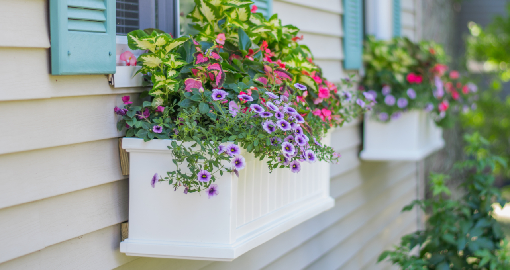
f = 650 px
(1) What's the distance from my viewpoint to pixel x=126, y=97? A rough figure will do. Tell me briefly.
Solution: 1.7 m.
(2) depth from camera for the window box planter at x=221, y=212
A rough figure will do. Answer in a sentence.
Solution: It's about 1.6 m away.
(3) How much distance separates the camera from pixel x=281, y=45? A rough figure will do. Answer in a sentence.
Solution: I'd say 1.9 m.
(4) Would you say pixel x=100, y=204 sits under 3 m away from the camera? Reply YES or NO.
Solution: YES
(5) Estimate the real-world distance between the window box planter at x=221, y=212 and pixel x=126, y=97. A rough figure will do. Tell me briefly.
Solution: roughly 0.4 m
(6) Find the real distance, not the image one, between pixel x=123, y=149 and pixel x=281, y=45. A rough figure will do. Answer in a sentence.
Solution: My estimate is 0.6 m.
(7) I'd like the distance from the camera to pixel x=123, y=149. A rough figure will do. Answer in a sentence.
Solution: I'd say 1.7 m.
